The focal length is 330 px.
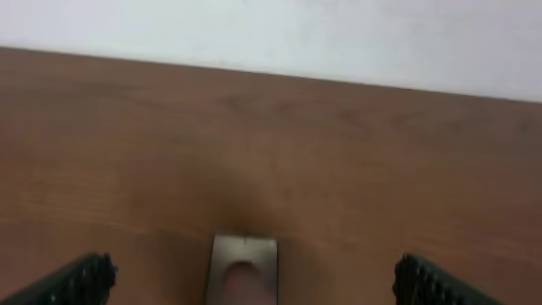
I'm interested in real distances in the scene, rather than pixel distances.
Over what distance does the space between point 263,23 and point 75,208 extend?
39.5 centimetres

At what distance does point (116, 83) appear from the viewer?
524 millimetres

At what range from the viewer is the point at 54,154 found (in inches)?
16.51

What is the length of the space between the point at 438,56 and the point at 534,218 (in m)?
0.295

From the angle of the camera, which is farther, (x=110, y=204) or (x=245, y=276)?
(x=110, y=204)

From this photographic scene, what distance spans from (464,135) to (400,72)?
0.506 feet

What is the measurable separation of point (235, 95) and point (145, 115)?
0.487 ft

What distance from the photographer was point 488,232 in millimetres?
433

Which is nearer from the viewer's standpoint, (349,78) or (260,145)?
(260,145)

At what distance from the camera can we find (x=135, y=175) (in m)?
0.417

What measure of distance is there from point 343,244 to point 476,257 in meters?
0.167

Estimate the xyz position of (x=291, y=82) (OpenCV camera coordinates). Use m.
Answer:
(0.035, -0.125, 0.585)

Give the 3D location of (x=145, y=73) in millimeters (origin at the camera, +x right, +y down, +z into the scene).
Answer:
(-217, -136, 550)

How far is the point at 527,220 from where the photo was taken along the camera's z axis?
1.490 feet

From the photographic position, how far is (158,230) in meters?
0.373

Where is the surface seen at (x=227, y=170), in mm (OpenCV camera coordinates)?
(-60, 25, 442)

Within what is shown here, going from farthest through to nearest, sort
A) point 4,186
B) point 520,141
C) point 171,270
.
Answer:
point 520,141, point 4,186, point 171,270

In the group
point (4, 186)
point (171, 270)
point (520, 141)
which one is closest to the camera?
point (171, 270)

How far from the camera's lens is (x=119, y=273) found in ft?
1.104

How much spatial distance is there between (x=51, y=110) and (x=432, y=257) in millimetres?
562

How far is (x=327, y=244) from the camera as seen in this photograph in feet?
1.285

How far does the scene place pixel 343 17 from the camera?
0.535 meters

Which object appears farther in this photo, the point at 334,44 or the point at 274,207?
the point at 334,44
